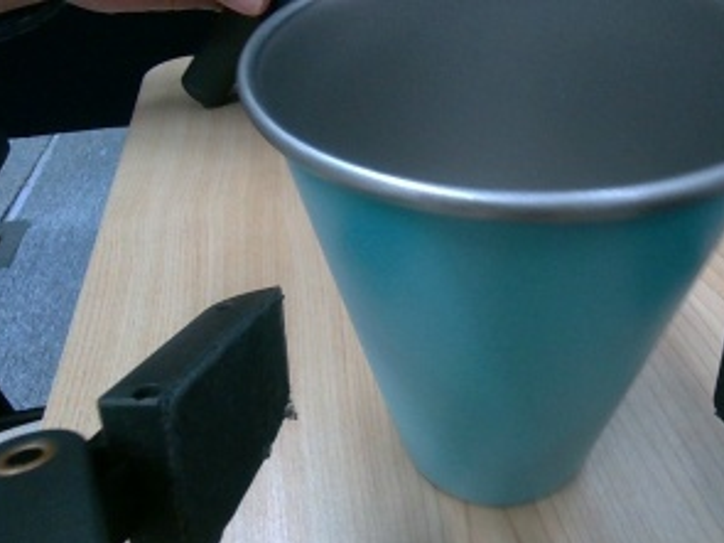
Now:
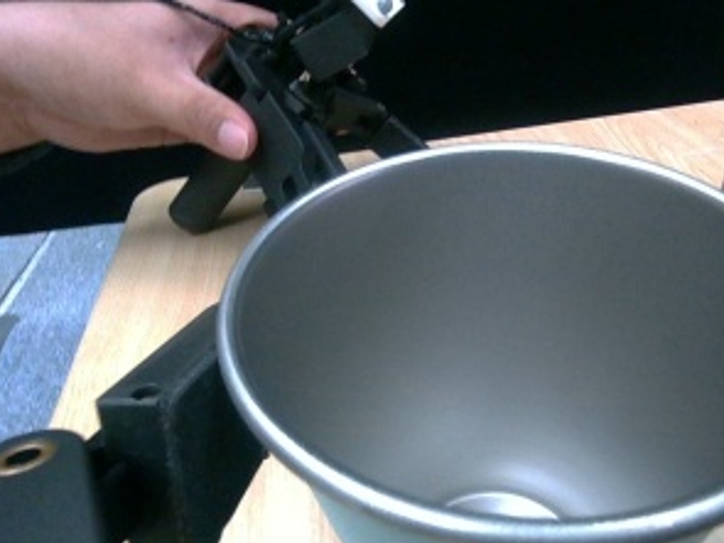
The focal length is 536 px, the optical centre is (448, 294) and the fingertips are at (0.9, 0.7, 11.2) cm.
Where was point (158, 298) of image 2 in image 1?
[178, 164]
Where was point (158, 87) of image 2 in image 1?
out of view
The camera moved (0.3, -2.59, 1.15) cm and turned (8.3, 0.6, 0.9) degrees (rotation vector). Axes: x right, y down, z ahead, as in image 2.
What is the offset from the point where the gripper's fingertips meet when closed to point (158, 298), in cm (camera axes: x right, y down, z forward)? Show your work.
Same point in image 1: (178, 164)
Lens distortion: small
Corrected for the turn = (178, 164) rotated by (-8.3, -0.6, -0.9) degrees = (176, 248)
Shift in y = 248 - 298 = -50 px
Pixels from centre = 248 - 294 = -46 px
Depth = (focal length * move down - pixels from centre * move ahead) / shift = (536 * (-2.59) - (-46) * 1.15) / (-50) = (-1388.24 - (-52.9)) / (-50) = -1335.34 / (-50) = 26.7 cm
Right of the camera = (x - centre x) * depth / focal length = (158 - 448) * 26.7 / 536 = -14.4 cm
Down from the camera = (y - centre y) * depth / focal length = (298 - 294) * 26.7 / 536 = 0.2 cm
From the fingertips = (right, down, depth) - fingertips = (-14.4, 0.2, 26.7) - (0.9, 0.7, 11.2) = (-15.3, -0.5, 15.5) cm
Would closing now pinch that exact spot? no
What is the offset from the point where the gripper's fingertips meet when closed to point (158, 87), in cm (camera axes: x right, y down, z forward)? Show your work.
Same point in image 1: out of view, so can't triangulate
Depth ≈ 22.1 cm
Right of the camera ≈ -12.1 cm
Down from the camera ≈ -8.6 cm
From the fingertips = (right, down, depth) - fingertips = (-12.1, -8.6, 22.1) - (0.9, 0.7, 11.2) = (-13.0, -9.3, 10.9) cm
Would closing now pinch that exact spot? no
